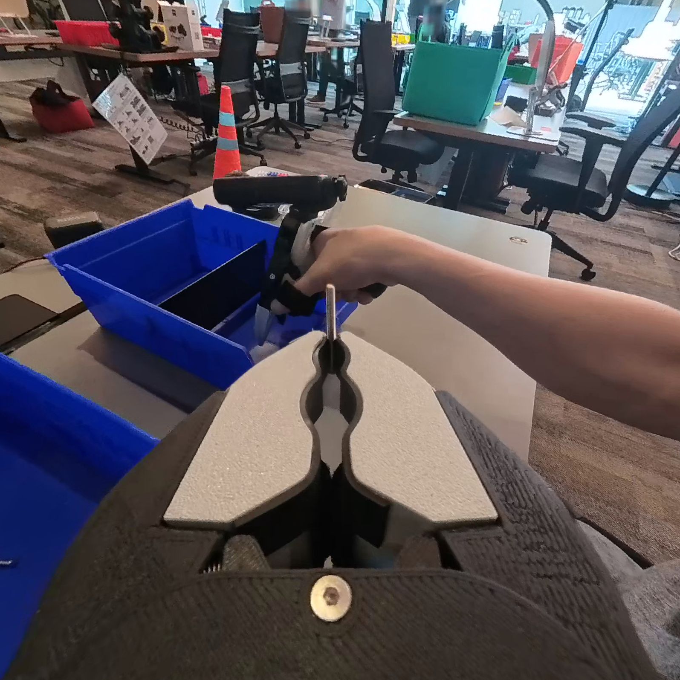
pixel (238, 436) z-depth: 80 mm.
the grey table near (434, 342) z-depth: 476 mm.
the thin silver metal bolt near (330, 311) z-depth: 134 mm.
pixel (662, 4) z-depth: 4437 mm.
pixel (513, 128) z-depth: 1747 mm.
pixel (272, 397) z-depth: 92 mm.
